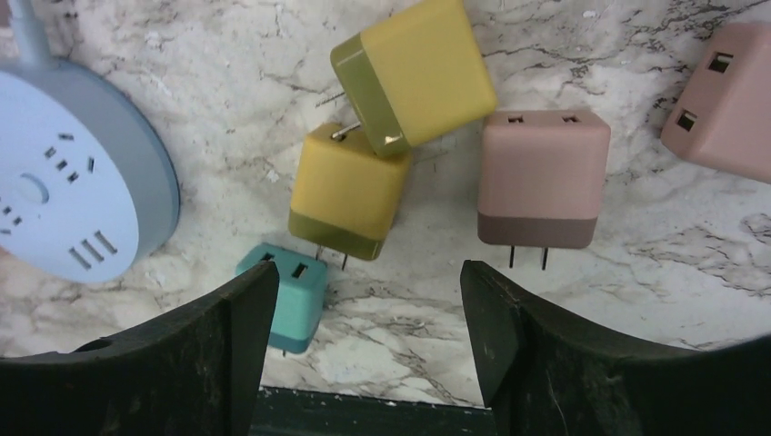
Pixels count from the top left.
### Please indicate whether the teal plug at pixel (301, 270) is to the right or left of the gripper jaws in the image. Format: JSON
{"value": "left"}

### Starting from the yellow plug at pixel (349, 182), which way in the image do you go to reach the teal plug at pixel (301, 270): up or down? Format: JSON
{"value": "down"}

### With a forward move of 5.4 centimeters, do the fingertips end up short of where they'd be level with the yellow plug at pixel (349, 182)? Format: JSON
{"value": false}

